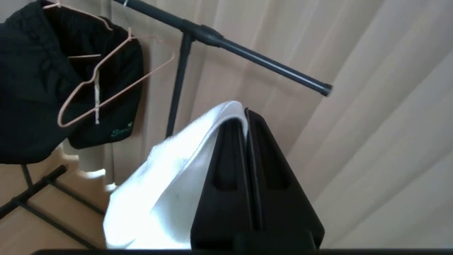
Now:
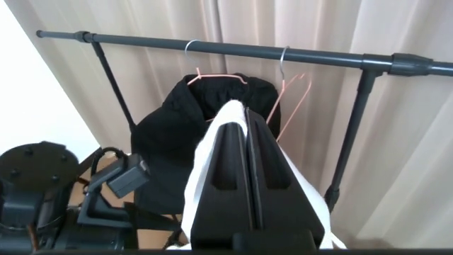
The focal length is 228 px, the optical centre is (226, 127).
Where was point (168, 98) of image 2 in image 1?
[13, 13]
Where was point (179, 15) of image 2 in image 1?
out of view
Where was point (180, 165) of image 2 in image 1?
[12, 88]
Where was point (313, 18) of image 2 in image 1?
out of view
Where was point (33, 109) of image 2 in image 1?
out of view
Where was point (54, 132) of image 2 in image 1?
out of view
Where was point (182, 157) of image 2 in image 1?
[16, 80]
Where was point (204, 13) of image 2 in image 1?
out of view
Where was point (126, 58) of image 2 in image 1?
out of view
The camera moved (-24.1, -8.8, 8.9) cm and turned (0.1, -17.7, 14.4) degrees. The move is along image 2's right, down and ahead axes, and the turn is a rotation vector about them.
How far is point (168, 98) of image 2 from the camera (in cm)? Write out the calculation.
Same point in image 1: (13, 13)
Lens distortion: too large to triangulate
Depth ≈ 62.4 cm
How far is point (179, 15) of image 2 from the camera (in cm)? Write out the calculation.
Same point in image 1: out of view, so can't triangulate
Depth ≈ 80.2 cm
